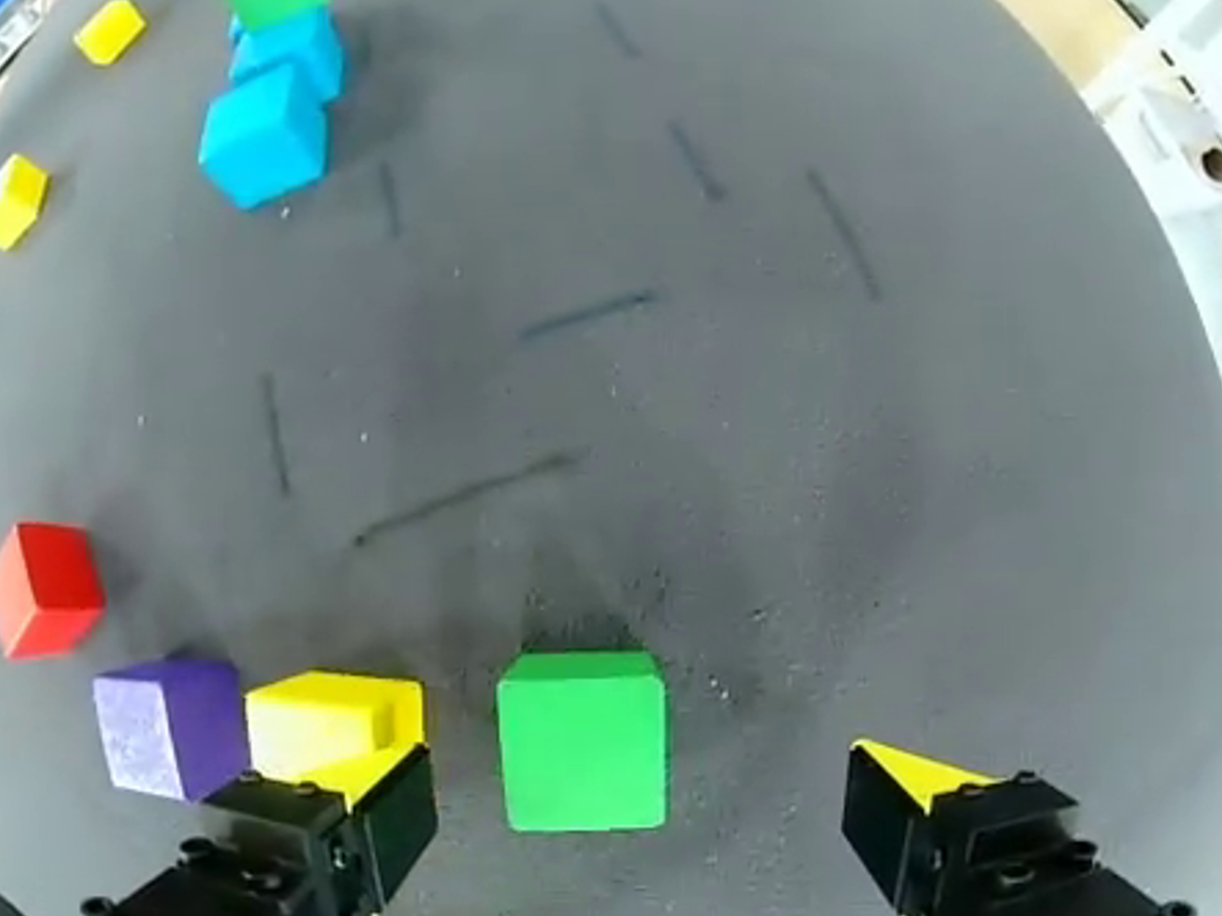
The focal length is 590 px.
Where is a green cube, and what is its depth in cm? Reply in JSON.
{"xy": [583, 715], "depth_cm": 9.7}
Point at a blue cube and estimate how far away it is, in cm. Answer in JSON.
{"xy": [266, 136], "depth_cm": 10.1}
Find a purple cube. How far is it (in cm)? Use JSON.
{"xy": [186, 696], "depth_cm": 10.0}
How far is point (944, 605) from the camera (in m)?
0.136
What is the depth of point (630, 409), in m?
0.132
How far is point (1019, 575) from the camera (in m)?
0.139
